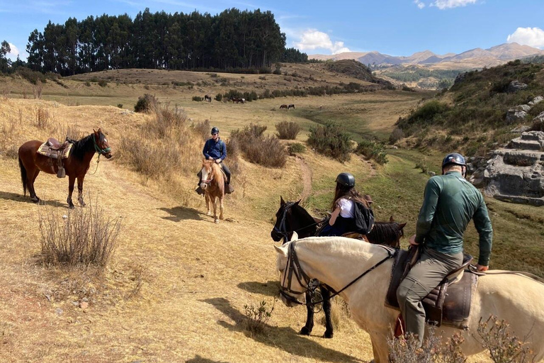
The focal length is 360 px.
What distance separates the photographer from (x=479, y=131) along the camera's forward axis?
29.2 metres

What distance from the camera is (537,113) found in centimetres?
2741

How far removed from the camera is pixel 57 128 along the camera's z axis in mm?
13812

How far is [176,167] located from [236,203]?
2.94 m

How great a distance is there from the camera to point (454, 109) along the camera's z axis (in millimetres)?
35500

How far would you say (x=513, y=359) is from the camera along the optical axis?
2.96 meters

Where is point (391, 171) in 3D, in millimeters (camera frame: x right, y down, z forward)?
(7173, -575, 21609)

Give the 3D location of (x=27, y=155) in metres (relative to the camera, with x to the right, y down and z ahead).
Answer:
(-5.68, -0.60, 8.35)

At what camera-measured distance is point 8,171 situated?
1033 centimetres

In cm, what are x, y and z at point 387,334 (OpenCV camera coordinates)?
(123, 164, 385)

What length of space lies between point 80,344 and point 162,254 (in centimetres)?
313

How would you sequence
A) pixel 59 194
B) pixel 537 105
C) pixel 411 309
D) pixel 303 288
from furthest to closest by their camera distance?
pixel 537 105 → pixel 59 194 → pixel 303 288 → pixel 411 309

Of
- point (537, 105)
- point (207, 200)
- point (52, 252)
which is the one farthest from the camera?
point (537, 105)

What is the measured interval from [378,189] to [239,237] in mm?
10377

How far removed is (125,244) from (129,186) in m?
5.52

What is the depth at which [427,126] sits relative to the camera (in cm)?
3356

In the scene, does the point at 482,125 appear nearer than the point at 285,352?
No

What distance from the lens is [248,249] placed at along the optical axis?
859 cm

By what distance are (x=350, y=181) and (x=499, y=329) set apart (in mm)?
2579

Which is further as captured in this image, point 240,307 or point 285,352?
point 240,307

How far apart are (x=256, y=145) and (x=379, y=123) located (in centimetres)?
2626

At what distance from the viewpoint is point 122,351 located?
3.82m

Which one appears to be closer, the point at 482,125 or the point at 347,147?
the point at 347,147
